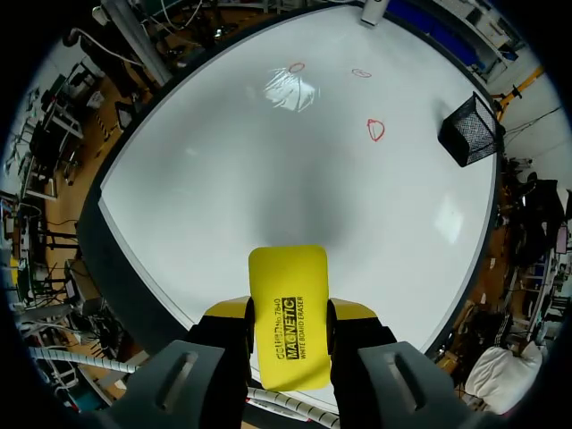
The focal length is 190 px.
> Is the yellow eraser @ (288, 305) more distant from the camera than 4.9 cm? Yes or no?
Yes.
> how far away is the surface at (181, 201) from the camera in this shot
The surface at (181, 201) appears at a camera distance of 20.1 cm.
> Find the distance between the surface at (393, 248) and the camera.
The estimated depth of the surface at (393, 248) from the camera is 19.7 cm.
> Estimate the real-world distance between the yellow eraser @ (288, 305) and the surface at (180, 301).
Measured in 3D, the distance from the yellow eraser @ (288, 305) to the surface at (180, 301) is 17.3 cm.
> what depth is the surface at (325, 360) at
The surface at (325, 360) has a depth from the camera of 8.7 cm.
